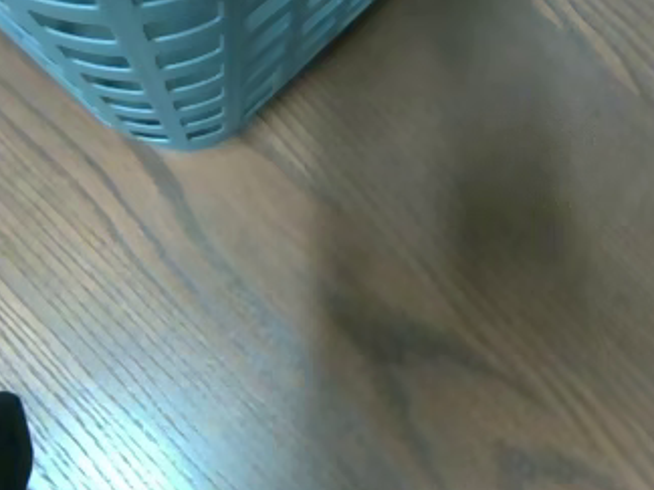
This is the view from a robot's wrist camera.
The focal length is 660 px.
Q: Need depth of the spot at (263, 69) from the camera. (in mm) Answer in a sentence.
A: The distance from the camera to the spot at (263, 69) is 286 mm.
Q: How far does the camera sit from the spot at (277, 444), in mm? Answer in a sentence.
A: Measured from the camera, the spot at (277, 444) is 324 mm away.
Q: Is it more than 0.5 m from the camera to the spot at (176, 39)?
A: No.
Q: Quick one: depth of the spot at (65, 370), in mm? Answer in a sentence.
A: The camera is separated from the spot at (65, 370) by 323 mm.
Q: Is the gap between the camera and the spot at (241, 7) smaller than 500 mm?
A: Yes.
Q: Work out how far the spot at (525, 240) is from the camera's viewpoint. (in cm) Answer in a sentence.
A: The estimated depth of the spot at (525, 240) from the camera is 35.8 cm.
